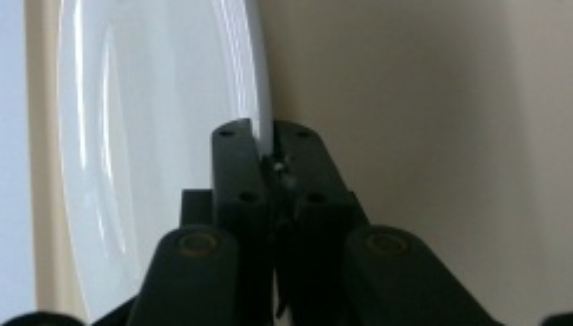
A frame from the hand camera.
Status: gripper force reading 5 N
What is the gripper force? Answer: 5 N
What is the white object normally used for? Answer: It is normally used for serving or holding food.
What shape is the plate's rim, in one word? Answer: Round
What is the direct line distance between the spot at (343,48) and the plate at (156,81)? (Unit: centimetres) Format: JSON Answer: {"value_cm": 8.1}
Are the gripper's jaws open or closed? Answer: The gripper's jaws are nearly closed, pinched together at the rim of the dish.
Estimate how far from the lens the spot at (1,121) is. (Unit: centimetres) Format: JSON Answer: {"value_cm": 31.7}
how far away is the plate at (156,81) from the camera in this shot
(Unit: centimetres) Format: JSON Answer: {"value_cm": 20.8}
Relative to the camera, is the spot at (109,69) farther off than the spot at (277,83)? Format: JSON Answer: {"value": true}
